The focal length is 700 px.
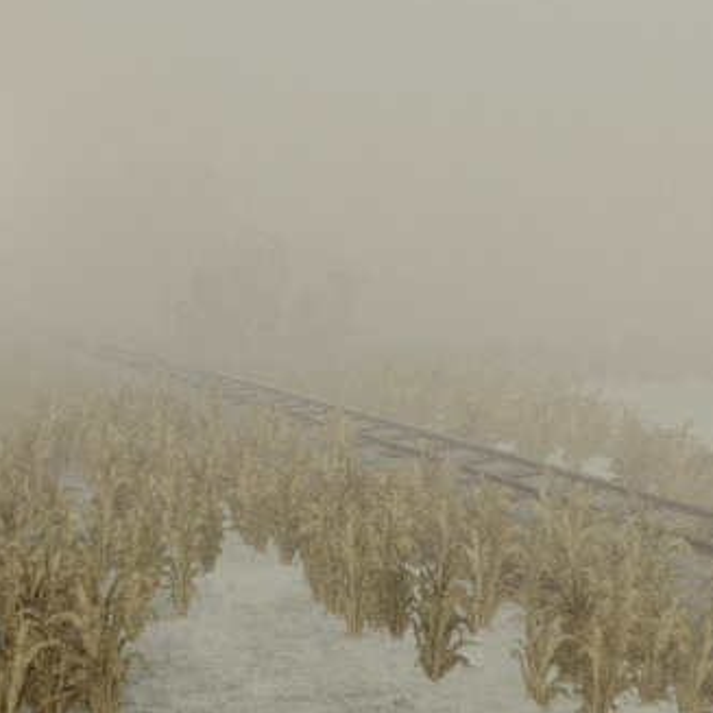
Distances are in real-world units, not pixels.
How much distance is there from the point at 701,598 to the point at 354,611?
15.3 ft

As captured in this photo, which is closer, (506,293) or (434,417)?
(434,417)

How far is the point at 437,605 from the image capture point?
8613 mm

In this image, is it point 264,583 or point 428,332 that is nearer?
point 264,583

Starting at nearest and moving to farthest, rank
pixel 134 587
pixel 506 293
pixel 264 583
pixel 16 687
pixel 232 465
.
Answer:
pixel 16 687 < pixel 134 587 < pixel 264 583 < pixel 232 465 < pixel 506 293

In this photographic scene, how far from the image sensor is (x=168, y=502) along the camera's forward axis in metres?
12.0

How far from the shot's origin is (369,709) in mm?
8207

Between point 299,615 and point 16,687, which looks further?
point 299,615

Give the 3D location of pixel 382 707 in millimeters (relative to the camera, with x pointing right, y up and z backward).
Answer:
(260, -4122, -8285)

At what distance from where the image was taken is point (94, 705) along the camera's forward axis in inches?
269

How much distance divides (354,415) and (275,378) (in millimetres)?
8650

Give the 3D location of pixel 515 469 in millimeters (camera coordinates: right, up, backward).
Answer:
(3234, -2444, -15708)

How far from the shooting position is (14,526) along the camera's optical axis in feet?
29.4

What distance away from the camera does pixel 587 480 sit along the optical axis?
48.8 feet

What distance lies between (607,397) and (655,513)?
19.0 m

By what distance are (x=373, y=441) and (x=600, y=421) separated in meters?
6.85

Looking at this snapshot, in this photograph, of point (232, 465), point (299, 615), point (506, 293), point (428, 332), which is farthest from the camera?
point (506, 293)

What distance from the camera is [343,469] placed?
1408cm

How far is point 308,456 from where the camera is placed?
49.1 feet
